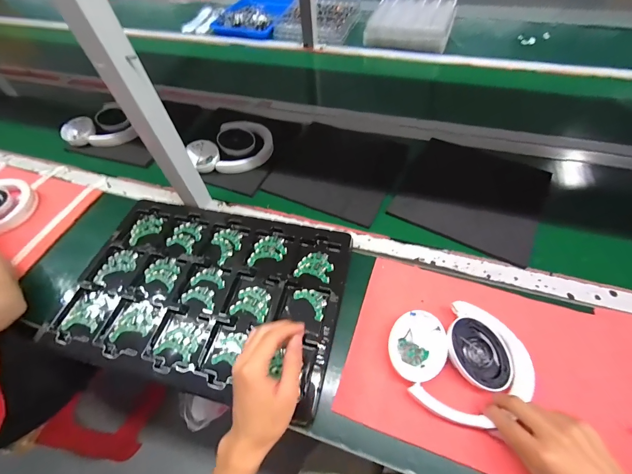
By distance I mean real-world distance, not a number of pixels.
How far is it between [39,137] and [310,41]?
118.1 centimetres

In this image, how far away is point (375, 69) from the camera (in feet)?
3.413

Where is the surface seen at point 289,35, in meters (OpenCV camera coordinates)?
(-0.095, -0.722, 1.076)

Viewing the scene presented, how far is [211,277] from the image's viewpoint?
524 mm

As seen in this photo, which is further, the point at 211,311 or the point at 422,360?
the point at 211,311

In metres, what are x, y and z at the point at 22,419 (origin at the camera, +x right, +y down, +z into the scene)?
(-0.675, 0.421, 0.688)

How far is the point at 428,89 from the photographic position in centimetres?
104.0

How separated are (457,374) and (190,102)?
2.965 ft

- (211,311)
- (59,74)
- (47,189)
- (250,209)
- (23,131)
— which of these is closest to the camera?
(211,311)

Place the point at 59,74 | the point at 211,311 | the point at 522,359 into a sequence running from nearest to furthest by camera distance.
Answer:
1. the point at 522,359
2. the point at 211,311
3. the point at 59,74

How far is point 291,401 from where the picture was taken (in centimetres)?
32.1

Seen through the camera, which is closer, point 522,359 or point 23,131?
point 522,359

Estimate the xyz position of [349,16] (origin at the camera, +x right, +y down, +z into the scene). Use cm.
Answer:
(11.7, -76.5, 104.0)

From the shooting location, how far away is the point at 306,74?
113.2 cm

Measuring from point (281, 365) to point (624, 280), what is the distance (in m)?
0.698

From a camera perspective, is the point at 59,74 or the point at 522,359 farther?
the point at 59,74

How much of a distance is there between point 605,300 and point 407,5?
3.344 feet

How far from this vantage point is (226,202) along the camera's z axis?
64.9cm

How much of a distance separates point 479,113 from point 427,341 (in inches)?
37.23

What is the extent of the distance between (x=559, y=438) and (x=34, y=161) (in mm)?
1161

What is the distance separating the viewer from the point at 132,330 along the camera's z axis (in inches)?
19.00

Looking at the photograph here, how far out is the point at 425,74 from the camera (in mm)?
1005

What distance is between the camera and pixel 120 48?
38.7 cm
